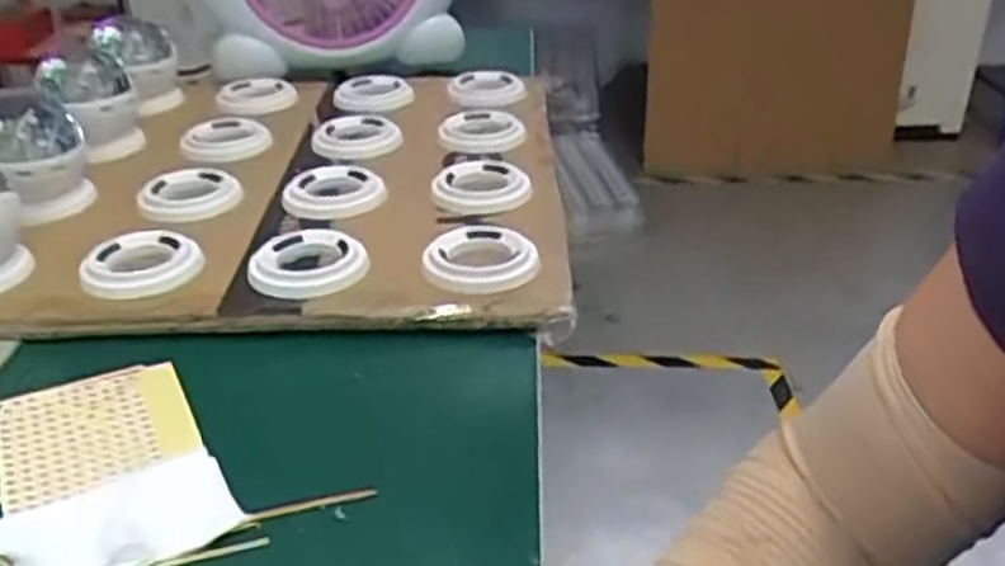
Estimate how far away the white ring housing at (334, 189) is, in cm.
67.4
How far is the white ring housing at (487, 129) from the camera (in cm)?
77.9
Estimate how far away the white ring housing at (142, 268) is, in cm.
58.8
